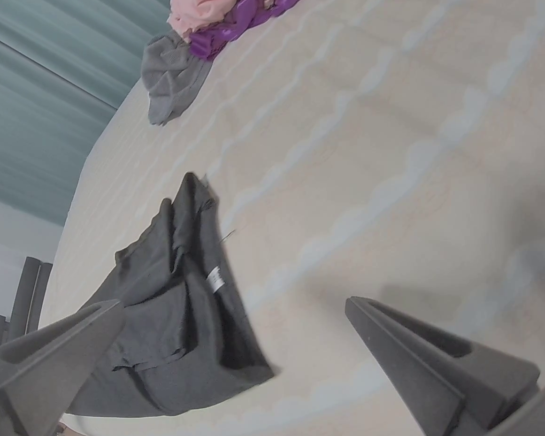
What is the depth value of the point at (11, 172) in inches? Use a full sentence.
The camera is separated from the point at (11, 172) by 53.9 inches.
Determine whether the point at (71, 271) is positioned at a distance of less than 10 inches from the camera. Write 1 for yes and 0 for no.
0
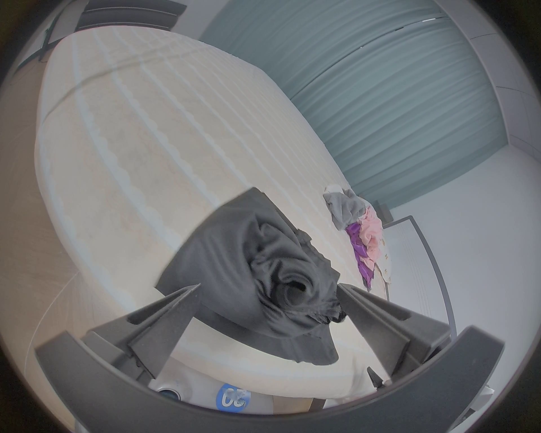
What is the depth value of the point at (324, 229) in inches? Use a full sentence.
The camera is separated from the point at (324, 229) by 15.6 inches.
Determine whether the point at (347, 150) is positioned at a distance of less than 27 inches from the camera. Write 1 for yes and 0 for no.
0
